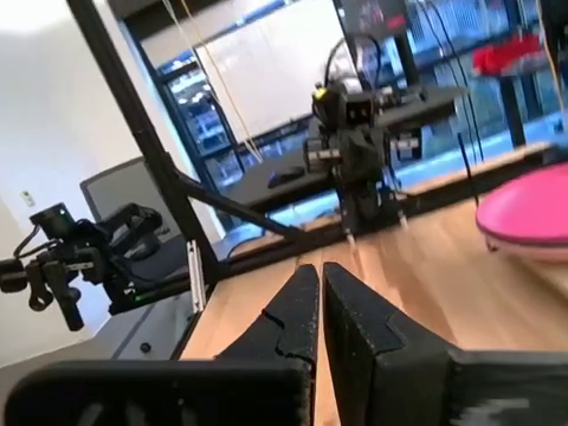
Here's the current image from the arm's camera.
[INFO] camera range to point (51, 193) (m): 2.60
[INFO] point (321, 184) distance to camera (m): 1.11
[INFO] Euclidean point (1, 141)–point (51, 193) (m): 0.42
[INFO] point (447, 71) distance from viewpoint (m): 3.22
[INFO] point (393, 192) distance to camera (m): 0.82
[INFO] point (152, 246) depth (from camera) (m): 2.61
